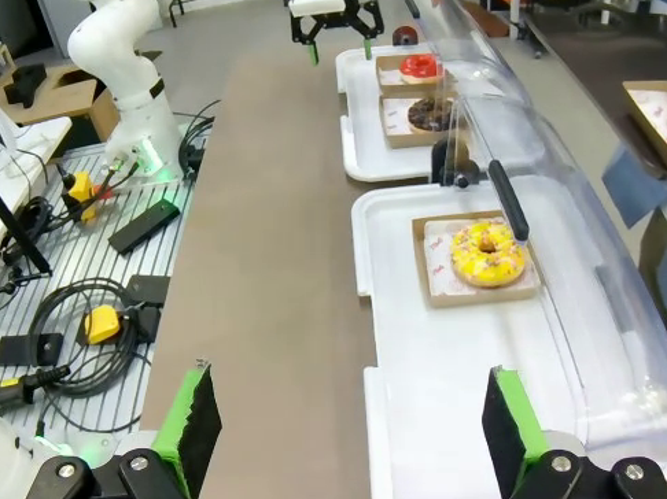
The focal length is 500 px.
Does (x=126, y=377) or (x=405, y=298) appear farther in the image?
(x=126, y=377)

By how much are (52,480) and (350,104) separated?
0.849 meters

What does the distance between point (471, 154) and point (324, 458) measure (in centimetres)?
44.1

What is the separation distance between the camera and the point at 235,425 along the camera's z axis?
0.500m

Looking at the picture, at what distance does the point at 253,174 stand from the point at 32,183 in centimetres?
64.0

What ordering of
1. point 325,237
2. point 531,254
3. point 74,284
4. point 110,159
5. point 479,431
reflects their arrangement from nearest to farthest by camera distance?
point 531,254 → point 479,431 → point 325,237 → point 74,284 → point 110,159

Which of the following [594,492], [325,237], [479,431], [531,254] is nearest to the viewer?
[594,492]

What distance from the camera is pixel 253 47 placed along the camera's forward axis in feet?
10.341

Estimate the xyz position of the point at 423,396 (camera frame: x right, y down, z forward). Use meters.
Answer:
(0.092, 0.152, 0.492)

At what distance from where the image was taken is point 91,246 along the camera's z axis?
37.34 inches

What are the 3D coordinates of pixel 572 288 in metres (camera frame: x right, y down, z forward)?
(0.180, 0.030, 0.344)

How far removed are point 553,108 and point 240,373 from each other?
94.18 inches

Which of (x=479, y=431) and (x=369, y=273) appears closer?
(x=479, y=431)

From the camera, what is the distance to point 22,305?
0.848m

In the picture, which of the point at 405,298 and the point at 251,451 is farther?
the point at 405,298

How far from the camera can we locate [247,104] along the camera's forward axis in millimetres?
962

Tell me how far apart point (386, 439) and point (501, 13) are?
366.8cm

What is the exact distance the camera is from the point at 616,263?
0.396m

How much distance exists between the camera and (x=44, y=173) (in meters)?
1.097

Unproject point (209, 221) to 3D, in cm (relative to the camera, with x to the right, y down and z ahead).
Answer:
(-18.6, -4.2, 73.1)

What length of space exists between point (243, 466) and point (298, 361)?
0.136 m

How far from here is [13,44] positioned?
12.356ft

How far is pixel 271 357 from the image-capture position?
557 millimetres
